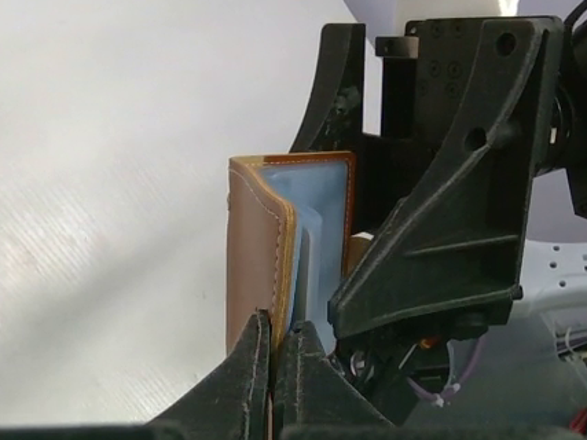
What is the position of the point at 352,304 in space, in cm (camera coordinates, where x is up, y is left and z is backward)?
(-2.9, -2.0, -18.0)

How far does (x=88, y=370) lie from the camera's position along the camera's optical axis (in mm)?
373

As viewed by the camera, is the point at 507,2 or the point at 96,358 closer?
the point at 507,2

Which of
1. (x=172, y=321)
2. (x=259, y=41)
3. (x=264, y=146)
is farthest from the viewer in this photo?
(x=259, y=41)

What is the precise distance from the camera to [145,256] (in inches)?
17.02

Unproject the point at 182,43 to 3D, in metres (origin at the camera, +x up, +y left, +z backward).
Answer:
(0.170, 0.108, -0.540)

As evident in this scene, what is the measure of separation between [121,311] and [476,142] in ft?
0.997

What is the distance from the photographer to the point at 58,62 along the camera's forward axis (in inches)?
17.70

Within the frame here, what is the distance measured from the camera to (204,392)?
89mm

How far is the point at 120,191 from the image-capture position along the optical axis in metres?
0.441

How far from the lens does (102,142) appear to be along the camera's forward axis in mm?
447

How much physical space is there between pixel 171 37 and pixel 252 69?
0.305 ft

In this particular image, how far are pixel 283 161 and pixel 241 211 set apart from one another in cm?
2.9

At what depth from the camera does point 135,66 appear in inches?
19.50

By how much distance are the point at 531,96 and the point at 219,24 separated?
0.459 metres

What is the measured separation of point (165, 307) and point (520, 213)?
0.998 ft

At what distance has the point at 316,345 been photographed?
0.114m

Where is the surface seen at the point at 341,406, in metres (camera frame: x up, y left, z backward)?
(-0.029, -0.008, -0.082)

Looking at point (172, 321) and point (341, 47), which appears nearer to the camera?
point (341, 47)

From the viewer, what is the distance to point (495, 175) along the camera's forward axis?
0.197 metres

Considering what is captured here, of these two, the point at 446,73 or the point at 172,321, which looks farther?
the point at 172,321

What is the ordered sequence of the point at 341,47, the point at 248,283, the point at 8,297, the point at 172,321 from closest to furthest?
the point at 248,283 < the point at 341,47 < the point at 8,297 < the point at 172,321

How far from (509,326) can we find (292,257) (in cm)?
67.4
